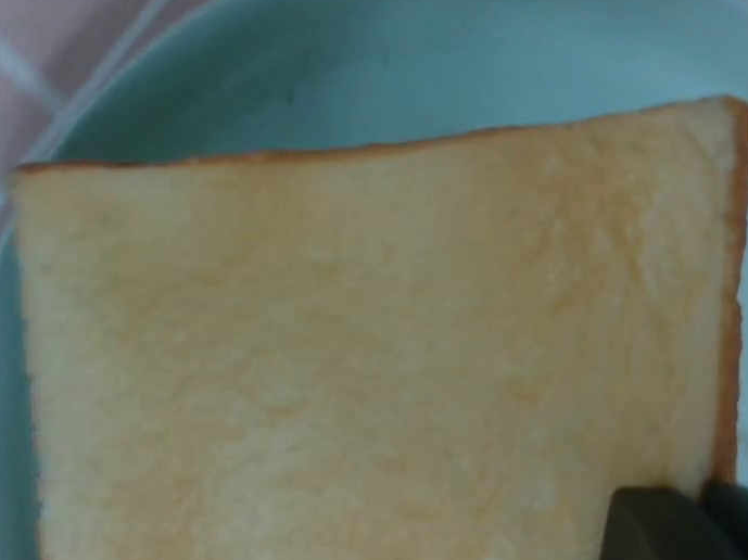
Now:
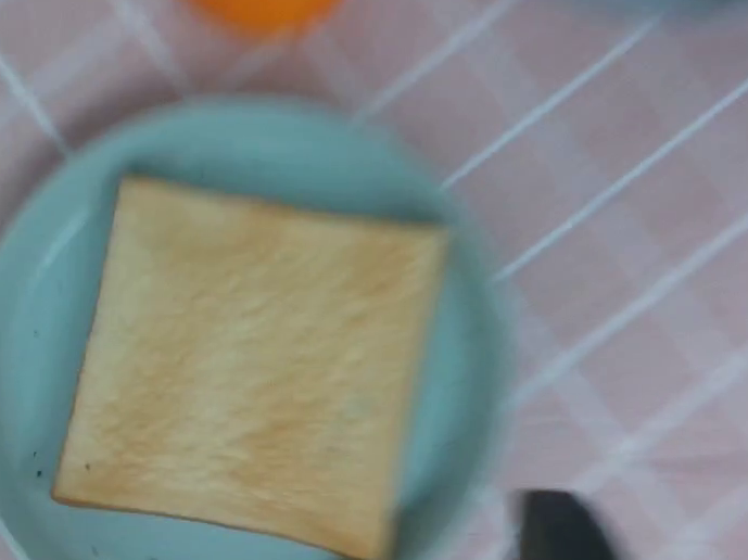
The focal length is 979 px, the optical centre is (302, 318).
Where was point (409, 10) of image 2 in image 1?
out of view
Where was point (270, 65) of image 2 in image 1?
out of view
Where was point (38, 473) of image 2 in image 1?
out of view
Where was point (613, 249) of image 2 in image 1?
out of view
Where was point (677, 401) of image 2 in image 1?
out of view
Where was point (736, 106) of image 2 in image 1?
out of view
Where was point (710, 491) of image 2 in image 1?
out of view
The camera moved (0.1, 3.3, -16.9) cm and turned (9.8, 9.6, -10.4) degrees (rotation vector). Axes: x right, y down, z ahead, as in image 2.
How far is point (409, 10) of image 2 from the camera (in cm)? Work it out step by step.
In image 1: out of view, so can't triangulate
Depth by eye ≈ 39.0 cm
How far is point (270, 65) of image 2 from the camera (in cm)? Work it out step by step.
In image 1: out of view, so can't triangulate
Depth by eye ≈ 38.6 cm
